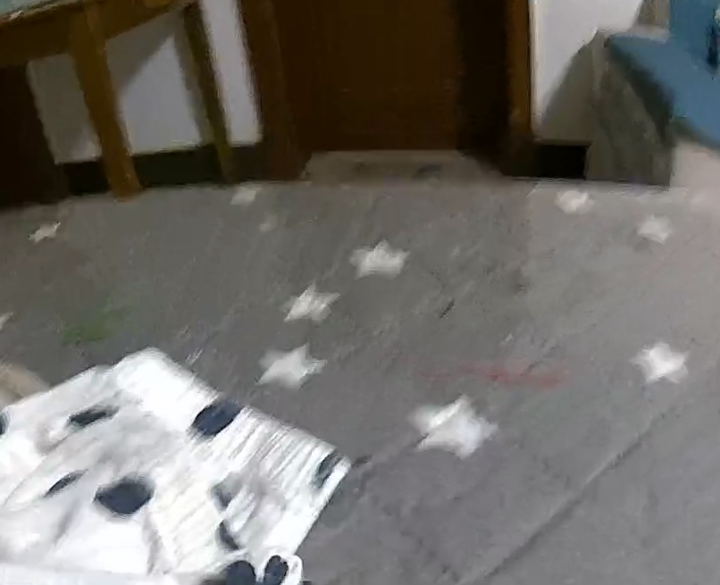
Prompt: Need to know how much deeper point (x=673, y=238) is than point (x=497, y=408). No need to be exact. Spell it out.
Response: One hundred eleven millimetres.

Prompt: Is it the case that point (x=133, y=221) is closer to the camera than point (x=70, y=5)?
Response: Yes.

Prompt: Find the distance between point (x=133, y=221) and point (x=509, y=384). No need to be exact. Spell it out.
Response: Two hundred seventy-one millimetres.

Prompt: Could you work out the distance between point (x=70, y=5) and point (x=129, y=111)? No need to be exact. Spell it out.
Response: Nine hundred fifty-eight millimetres.

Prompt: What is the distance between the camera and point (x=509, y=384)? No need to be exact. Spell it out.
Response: Two hundred fifty millimetres.

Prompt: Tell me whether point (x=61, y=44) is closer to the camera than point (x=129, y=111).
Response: Yes.

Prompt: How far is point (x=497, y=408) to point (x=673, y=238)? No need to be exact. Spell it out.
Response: One hundred eighty-seven millimetres.

